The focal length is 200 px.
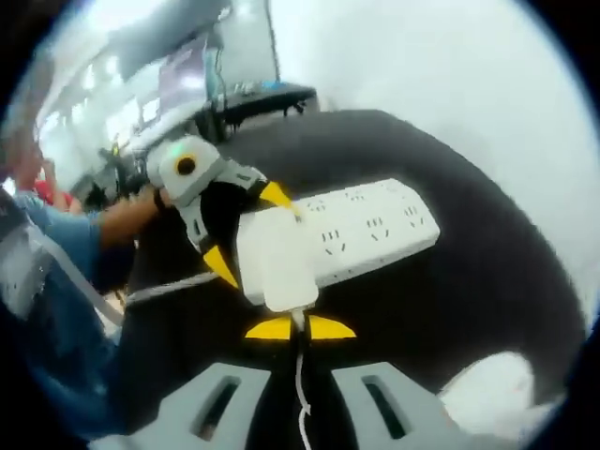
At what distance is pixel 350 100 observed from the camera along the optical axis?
0.750 m

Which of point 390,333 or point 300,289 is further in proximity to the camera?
point 390,333

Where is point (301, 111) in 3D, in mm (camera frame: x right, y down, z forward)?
(2, -770, 1165)

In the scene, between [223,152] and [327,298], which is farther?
[223,152]

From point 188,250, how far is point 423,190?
0.345m

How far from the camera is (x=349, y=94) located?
28.81 inches

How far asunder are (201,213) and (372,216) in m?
0.188

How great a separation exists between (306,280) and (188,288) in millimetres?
158

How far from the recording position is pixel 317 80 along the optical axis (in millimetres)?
970

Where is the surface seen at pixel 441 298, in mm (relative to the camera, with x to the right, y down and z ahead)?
(134, 69, 146)

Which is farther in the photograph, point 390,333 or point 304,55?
point 304,55

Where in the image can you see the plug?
[277,258]

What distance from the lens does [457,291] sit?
14.6 centimetres

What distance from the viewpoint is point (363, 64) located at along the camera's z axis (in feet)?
1.744

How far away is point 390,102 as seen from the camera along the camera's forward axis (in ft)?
1.679

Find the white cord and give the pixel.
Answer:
(302, 394)

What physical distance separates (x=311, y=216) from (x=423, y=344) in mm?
162

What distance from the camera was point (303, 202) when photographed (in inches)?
8.53

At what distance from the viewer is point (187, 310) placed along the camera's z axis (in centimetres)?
17.3

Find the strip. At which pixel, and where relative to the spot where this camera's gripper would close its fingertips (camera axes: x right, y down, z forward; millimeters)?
(375, 230), offset (58, -52, 48)
